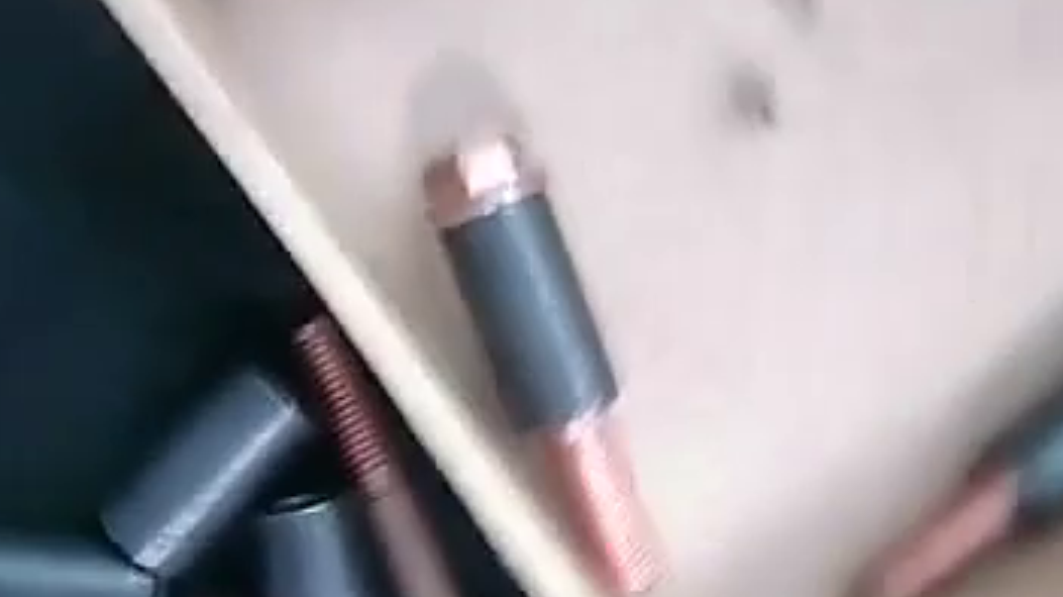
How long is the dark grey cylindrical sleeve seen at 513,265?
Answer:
Roughly 3.5 centimeters
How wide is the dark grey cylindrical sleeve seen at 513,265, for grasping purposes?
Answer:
Roughly 1.7 centimeters
